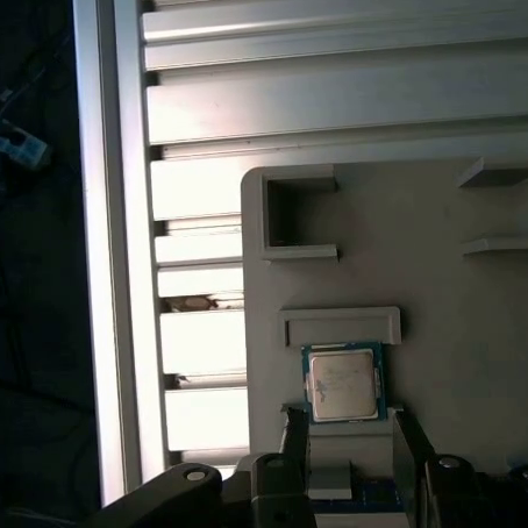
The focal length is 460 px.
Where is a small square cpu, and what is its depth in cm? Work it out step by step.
Pixel: (342, 376)
Edge pixels: (341, 345), (347, 422)
Size in pixels = sqrt((347 - 341)^2 + (422 - 345)^2) = 77 px
Real size ≈ 3.6 cm
Distance from the camera = focal length * real size / size in pixels = 460 * 3.6 / 77 = 21.5 cm
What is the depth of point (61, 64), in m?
1.097
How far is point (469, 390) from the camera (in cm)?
22.4
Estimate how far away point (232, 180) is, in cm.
23.8
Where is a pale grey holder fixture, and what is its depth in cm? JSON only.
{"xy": [286, 185], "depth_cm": 20.7}
